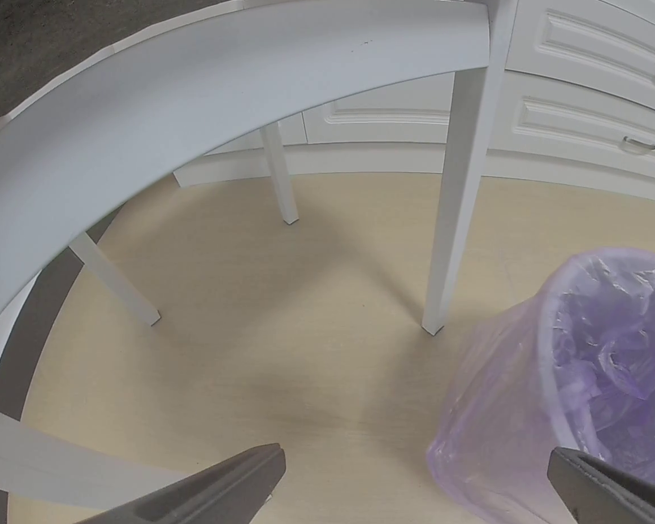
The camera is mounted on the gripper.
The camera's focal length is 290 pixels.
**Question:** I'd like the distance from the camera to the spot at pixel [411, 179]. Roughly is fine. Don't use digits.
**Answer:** sixty-seven centimetres

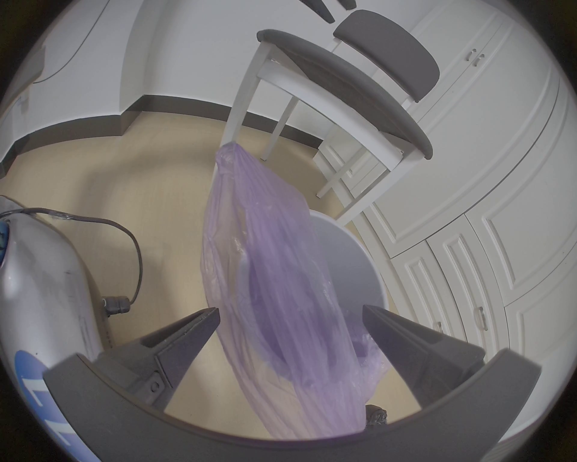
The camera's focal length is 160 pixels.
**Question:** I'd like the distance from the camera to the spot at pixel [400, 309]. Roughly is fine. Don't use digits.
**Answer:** fifty-nine centimetres

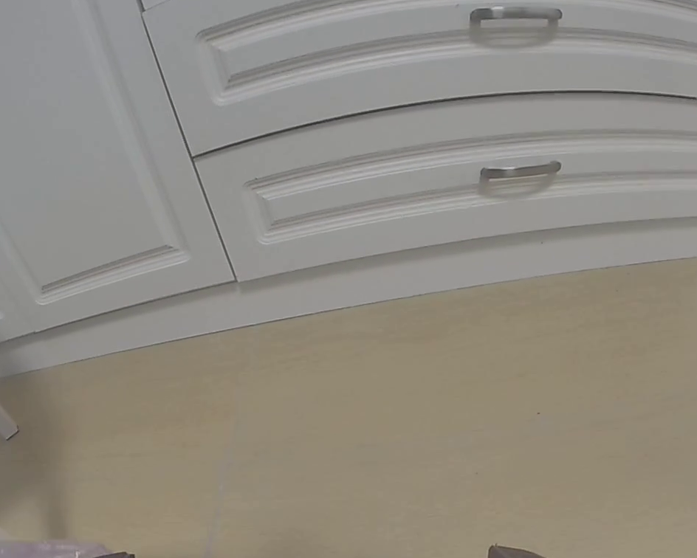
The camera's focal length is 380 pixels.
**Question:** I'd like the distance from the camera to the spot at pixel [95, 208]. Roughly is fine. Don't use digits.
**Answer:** forty-seven centimetres

